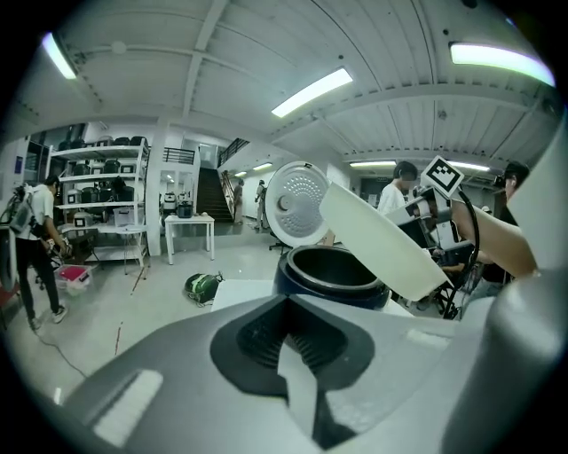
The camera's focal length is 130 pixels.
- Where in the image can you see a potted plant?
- No potted plant in view, so I can't say.
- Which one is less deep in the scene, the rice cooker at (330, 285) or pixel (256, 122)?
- The rice cooker at (330, 285).
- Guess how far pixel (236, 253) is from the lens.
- 2.76 m.
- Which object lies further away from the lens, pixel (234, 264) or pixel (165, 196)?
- Pixel (165, 196).
